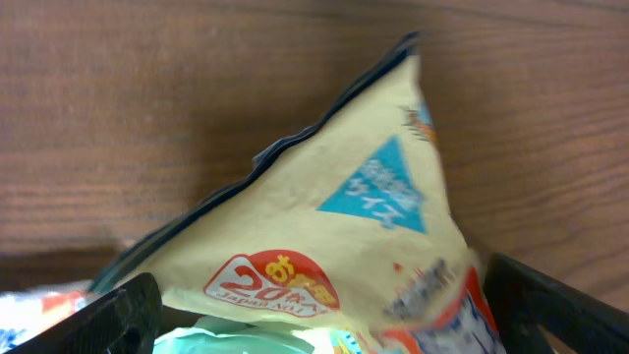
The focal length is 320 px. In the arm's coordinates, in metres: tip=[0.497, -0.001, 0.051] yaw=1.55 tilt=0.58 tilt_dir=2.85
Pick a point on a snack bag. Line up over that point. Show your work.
Snack bag: pixel (321, 246)
Spot straight below the gripper: (310, 292)
Gap right in the picture ≈ 0.002 m
Gap up in the picture ≈ 0.014 m
Picture right, in the arm's axes = (cos(yaw), sin(yaw)) = (cos(1.55), sin(1.55)) = (0.021, 1.000)
Picture up, in the arm's axes = (-sin(yaw), cos(yaw)) = (-1.000, 0.021)
Move = gap right × picture right + gap up × picture up = 0.002 × (0.021, 1.000) + 0.014 × (-1.000, 0.021) = (-0.014, 0.002) m
Goal = tip + move = (0.497, -0.001) + (-0.014, 0.002) = (0.483, 0.001) m
Length of the move = √((-0.014)² + 0.002²) = 0.014 m
Lined up before moving (within 0.02 m)? 0.014 < 0.02, so yes
